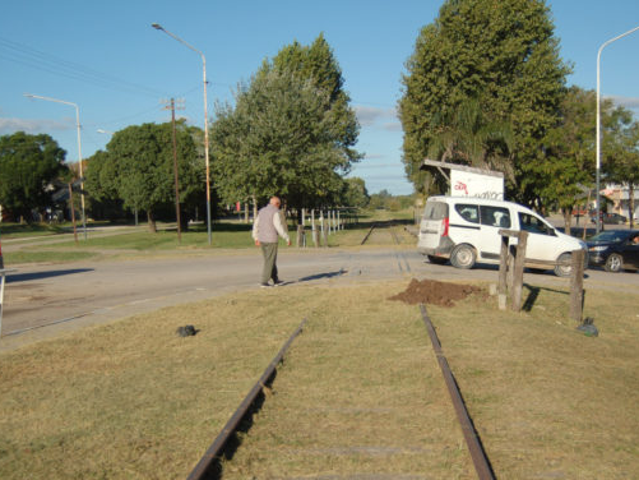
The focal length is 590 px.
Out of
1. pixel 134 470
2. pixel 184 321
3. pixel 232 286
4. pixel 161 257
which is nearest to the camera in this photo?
pixel 134 470

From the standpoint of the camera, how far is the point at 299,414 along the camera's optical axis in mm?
5164

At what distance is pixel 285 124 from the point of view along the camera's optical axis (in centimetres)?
3238

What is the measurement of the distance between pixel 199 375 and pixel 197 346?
156 cm

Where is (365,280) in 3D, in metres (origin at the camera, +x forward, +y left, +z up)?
(14.72, -1.15, -1.00)

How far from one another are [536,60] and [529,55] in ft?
2.90

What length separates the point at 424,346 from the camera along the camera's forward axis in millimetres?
7634

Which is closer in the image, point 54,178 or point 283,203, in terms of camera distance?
point 283,203

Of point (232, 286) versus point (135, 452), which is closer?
point (135, 452)

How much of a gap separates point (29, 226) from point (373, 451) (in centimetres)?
7044

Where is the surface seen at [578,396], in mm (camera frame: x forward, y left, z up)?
(5686, -2499, -1508)

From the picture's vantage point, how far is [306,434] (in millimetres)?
4680

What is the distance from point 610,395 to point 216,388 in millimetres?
3921

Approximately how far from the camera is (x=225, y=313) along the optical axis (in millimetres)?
10300

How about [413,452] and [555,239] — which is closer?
[413,452]

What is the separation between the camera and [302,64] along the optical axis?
47.3 meters

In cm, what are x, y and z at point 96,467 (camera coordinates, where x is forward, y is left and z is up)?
(404, 153, -156)

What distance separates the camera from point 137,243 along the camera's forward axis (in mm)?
33835

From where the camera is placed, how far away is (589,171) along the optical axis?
104 feet

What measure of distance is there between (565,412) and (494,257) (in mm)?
12295

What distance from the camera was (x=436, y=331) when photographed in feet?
28.4

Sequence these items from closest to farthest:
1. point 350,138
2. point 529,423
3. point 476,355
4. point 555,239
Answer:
point 529,423 → point 476,355 → point 555,239 → point 350,138

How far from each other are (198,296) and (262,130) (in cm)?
2075
